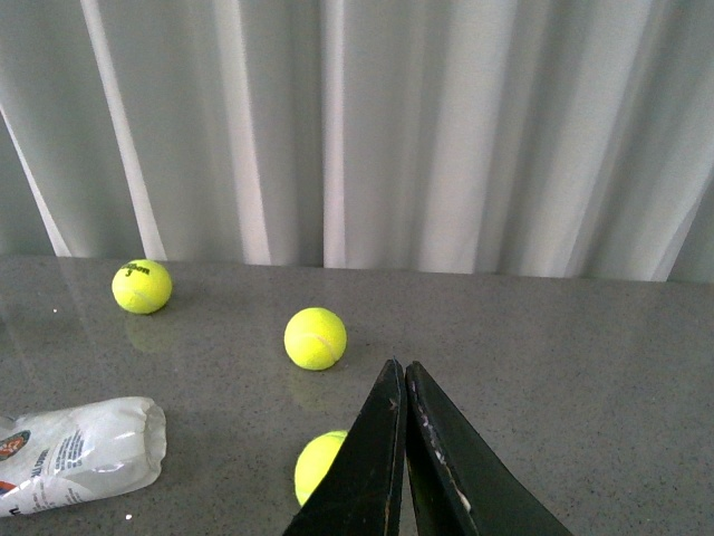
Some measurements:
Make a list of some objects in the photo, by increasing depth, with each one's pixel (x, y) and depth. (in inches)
yellow tennis ball: [315, 461], 12.5 in
white plastic bag: [106, 449], 13.3 in
yellow tennis ball: [315, 337], 18.5 in
yellow tennis ball: [143, 286], 21.9 in

